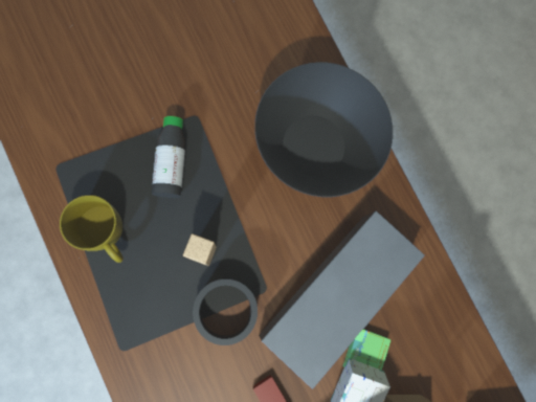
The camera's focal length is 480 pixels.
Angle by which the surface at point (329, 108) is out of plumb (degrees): 35°
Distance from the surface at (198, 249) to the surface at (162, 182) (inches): 5.3 in
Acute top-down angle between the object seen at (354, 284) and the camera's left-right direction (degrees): 47°
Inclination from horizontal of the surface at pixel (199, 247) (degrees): 0°
